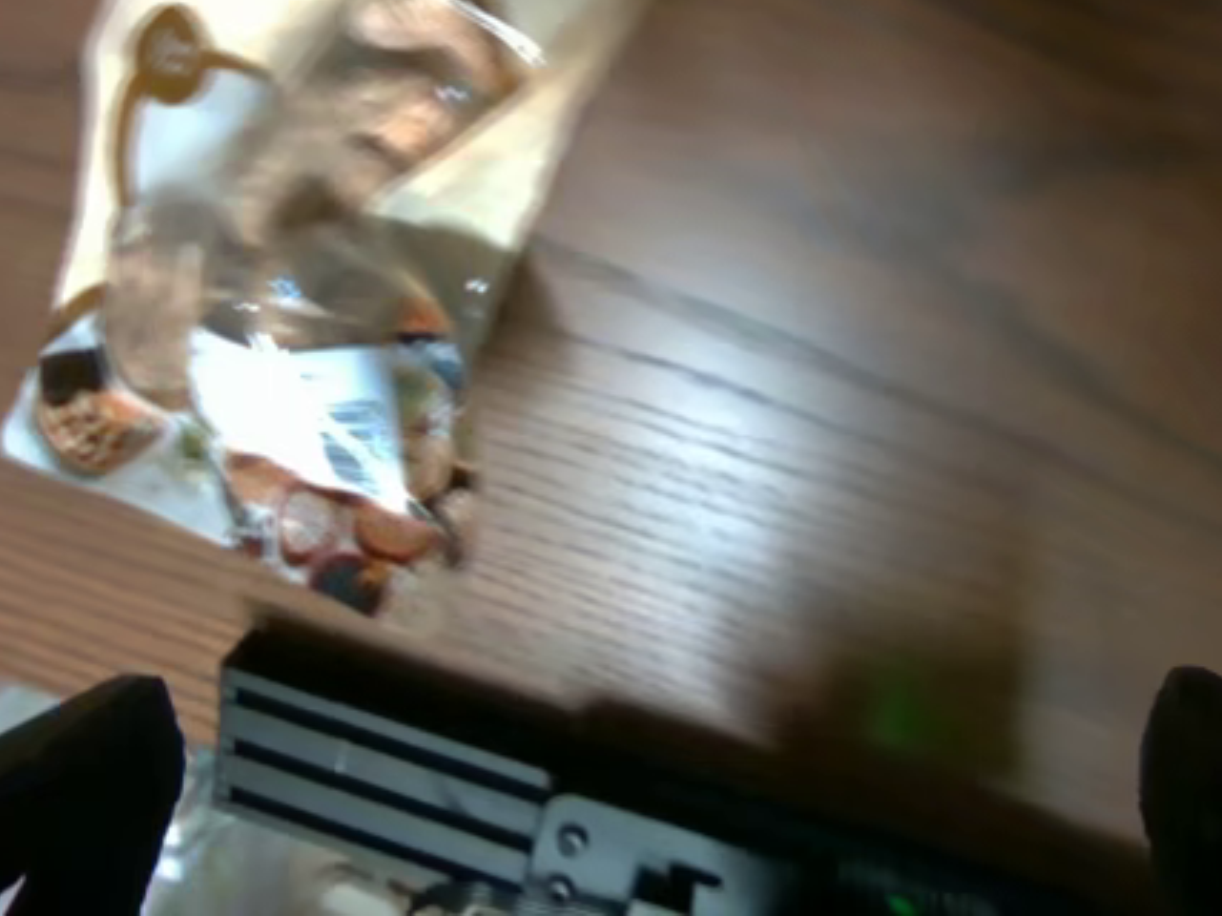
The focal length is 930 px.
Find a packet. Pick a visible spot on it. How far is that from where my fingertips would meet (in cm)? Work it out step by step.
Where the fingertips would meet: at (606, 731), depth ≈ 9.5 cm
Packet: at (353, 41), depth ≈ 18.1 cm
Ahead = object depth − fingertip depth = 18.1 − 9.5 = 8.6 cm
Right of the fingertips ≈ -5.0 cm
Down from the fingertips ≈ -10.4 cm
Distance = √(ahead² + right² + down²) = √(8.6² + (-5.0)² + (-10.4)²) = 14.4 cm
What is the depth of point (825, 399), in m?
0.23
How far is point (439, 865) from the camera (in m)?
0.28
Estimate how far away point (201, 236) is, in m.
0.21
